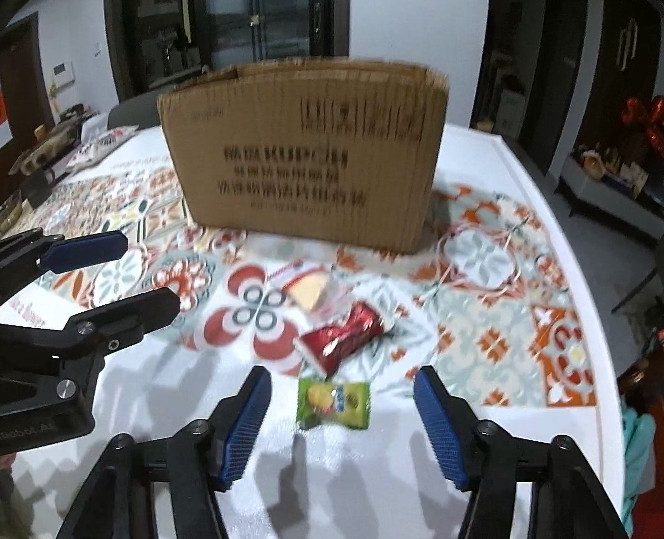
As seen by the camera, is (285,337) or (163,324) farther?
(285,337)

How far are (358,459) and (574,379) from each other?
0.185 metres

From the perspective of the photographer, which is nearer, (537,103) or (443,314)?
(443,314)

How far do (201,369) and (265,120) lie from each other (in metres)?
0.183

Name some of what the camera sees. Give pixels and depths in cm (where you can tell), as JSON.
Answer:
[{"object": "yellow wedge", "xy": [313, 292], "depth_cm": 21.5}, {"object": "green packet", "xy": [334, 403], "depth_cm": 15.4}, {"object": "snack bag", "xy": [101, 147]}, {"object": "table", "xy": [502, 145], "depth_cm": 48.8}, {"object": "red wrapper", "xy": [345, 336], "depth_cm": 18.0}]

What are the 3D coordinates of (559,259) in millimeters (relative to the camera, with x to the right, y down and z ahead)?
(257, -17, 251)

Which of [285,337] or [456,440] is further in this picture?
[285,337]

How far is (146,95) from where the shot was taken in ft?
2.319

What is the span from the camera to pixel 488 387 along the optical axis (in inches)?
6.51

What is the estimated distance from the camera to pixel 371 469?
0.136 m

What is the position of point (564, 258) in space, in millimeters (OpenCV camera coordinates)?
(266, -19, 251)

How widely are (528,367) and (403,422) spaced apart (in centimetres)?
10.9

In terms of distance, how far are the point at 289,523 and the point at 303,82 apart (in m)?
0.268

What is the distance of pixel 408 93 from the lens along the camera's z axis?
14.8 cm

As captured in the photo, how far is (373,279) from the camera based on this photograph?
0.234 meters

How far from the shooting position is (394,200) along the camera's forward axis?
211mm

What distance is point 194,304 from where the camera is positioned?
0.222 meters

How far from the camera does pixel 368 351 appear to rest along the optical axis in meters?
0.190
